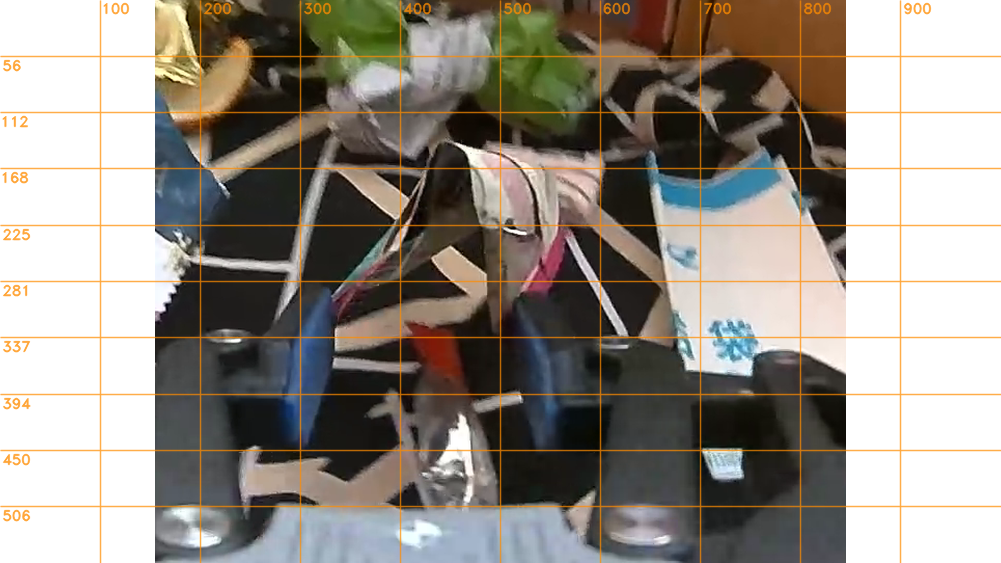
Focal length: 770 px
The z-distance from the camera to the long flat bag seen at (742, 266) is 0.23 m.
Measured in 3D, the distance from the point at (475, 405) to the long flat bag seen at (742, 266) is 0.09 m.
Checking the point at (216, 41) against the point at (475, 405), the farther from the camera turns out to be the point at (216, 41).
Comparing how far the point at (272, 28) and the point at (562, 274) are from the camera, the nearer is the point at (562, 274).
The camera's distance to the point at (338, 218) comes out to 0.24 m.
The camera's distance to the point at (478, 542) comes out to 0.06 m.
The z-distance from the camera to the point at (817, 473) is 0.07 m.
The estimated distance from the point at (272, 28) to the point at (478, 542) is 0.29 m.
